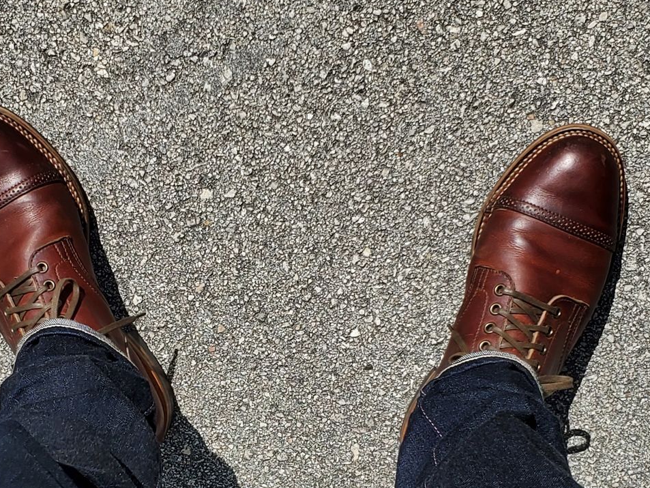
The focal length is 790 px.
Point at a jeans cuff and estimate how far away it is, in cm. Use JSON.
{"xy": [67, 326], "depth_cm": 58.6}
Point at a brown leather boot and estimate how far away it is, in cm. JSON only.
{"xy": [27, 234], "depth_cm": 61.9}
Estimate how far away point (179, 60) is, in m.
0.59
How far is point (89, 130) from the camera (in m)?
0.60
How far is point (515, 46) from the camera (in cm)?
58.2
